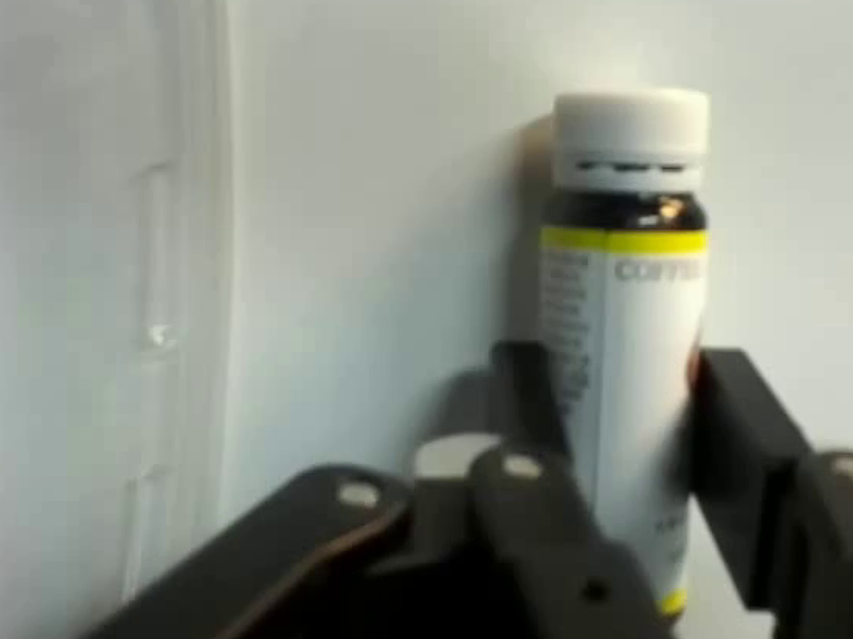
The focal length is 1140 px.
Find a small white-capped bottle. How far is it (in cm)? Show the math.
Location: (630, 346)
Edges: (538, 343), (697, 355)
Size in the image = √((697 − 538)² + (355 − 343)²) = 159 px
True size ≈ 2.3 cm
Distance = focal length × true size ÷ size in the image = 1140 × 2.3 ÷ 159 = 16.5 cm
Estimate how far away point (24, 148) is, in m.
0.168
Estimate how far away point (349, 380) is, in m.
0.185
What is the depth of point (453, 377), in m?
0.187
